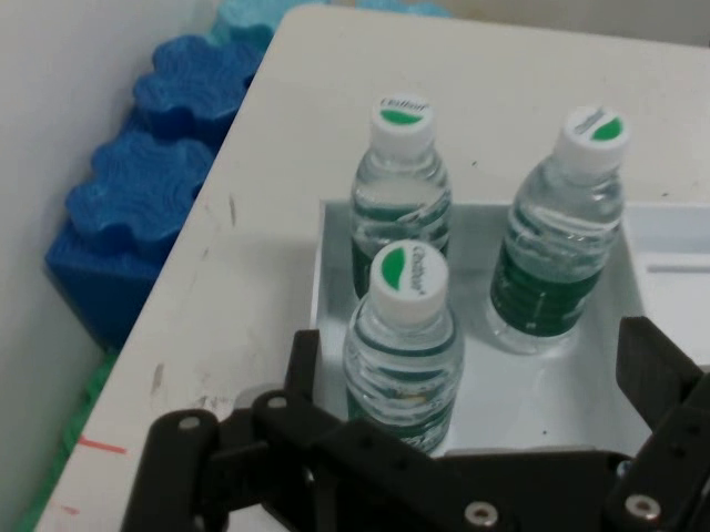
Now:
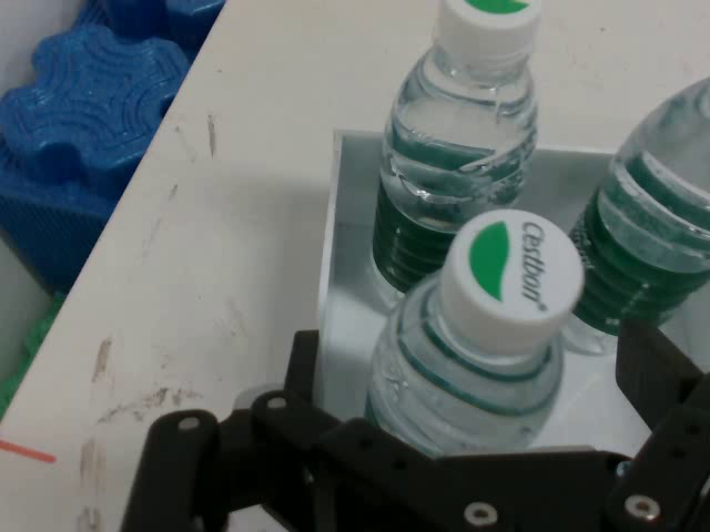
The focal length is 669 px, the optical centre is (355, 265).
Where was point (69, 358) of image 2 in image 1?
[133, 380]
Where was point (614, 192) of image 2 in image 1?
[511, 229]
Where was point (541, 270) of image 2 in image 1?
[423, 273]
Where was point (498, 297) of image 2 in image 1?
[397, 289]
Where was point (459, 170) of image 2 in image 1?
[398, 221]
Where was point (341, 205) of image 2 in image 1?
[331, 255]
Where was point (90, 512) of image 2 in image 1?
hidden
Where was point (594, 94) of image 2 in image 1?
[529, 160]
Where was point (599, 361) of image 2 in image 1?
[534, 359]
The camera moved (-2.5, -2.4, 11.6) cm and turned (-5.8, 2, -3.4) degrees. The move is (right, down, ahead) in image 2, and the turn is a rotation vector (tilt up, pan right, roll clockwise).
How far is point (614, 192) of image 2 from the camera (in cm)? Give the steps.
Match in image 1: (511, 229)
Lens distortion: small
Without the rotation = (511, 229) rotated by (5.8, -2, 3.4) degrees = (492, 170)
Shift in x = 492 − 614 = -122 px
Pixels from centre = 492 − 355 = 137 px
Depth = (focal length × move right − pixels from centre × move ahead) ÷ shift = (669 × (-2.5) − 137 × 11.6) ÷ (-122) = (-1672.5 − 1589.2) ÷ (-122) = -3261.7 ÷ (-122) = 26.7 cm
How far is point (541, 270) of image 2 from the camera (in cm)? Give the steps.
Match in image 1: (423, 273)
Lens distortion: small
Without the rotation = (423, 273) rotated by (5.8, -2, 3.4) degrees = (401, 209)
Shift in x = 401 − 541 = -140 px
Pixels from centre = 401 − 355 = 46 px
Depth = (focal length × move right − pixels from centre × move ahead) ÷ shift = (669 × (-2.5) − 46 × 11.6) ÷ (-140) = (-1672.5 − 533.6) ÷ (-140) = -2206.1 ÷ (-140) = 15.8 cm
